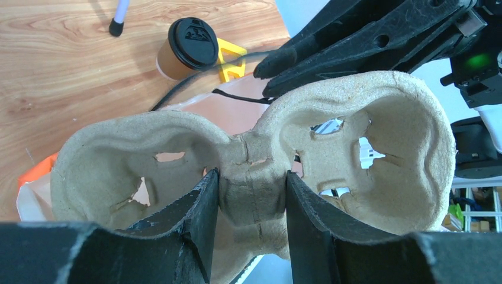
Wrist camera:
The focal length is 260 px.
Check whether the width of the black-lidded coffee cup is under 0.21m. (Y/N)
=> Y
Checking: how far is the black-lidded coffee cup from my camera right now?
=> 0.399m
